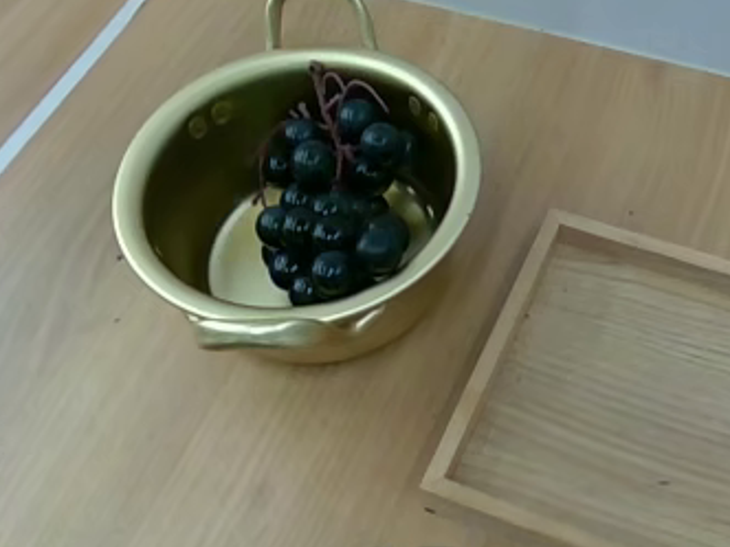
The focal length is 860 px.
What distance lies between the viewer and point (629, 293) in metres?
0.41

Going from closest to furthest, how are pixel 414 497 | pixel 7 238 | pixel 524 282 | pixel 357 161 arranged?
pixel 414 497 → pixel 524 282 → pixel 357 161 → pixel 7 238

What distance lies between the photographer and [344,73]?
17.39 inches

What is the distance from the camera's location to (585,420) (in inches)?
14.70

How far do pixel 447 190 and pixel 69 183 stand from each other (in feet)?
0.76

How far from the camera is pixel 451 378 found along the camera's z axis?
408 mm

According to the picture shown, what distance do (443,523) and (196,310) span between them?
0.14 metres

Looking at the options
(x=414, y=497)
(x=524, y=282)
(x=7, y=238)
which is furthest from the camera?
(x=7, y=238)

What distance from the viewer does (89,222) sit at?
50.0 cm

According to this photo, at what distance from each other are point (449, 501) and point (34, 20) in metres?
0.44

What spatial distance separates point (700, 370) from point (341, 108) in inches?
8.44

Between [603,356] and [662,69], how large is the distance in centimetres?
20.6

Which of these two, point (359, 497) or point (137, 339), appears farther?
point (137, 339)

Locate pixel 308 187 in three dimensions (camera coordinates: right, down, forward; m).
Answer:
(-0.025, -0.040, 0.426)

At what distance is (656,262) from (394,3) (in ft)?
0.86

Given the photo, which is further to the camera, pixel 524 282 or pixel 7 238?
pixel 7 238

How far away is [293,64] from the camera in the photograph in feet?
1.46

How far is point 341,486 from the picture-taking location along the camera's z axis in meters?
0.39

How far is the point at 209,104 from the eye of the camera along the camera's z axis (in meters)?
0.44

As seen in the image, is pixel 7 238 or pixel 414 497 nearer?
pixel 414 497

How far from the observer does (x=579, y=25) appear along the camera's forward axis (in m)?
0.52

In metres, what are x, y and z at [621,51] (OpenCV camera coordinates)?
(0.155, -0.135, 0.514)

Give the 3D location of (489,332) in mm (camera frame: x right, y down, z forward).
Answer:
(61, 29, 418)
